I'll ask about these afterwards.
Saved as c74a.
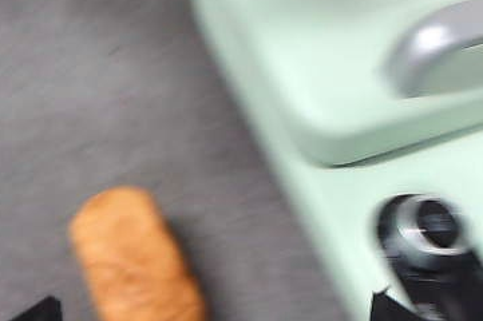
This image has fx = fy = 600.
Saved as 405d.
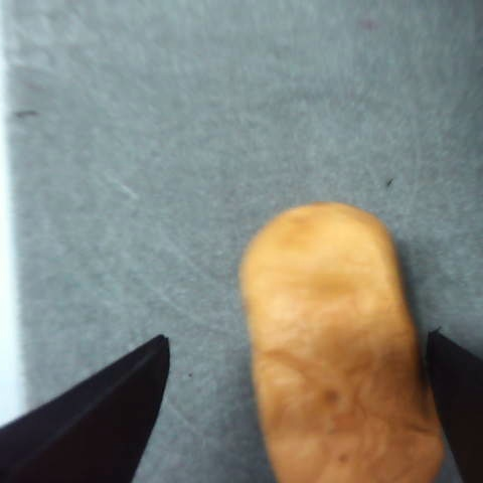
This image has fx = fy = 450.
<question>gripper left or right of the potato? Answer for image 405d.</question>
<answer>left</answer>
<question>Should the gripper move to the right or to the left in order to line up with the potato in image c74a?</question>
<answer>left</answer>
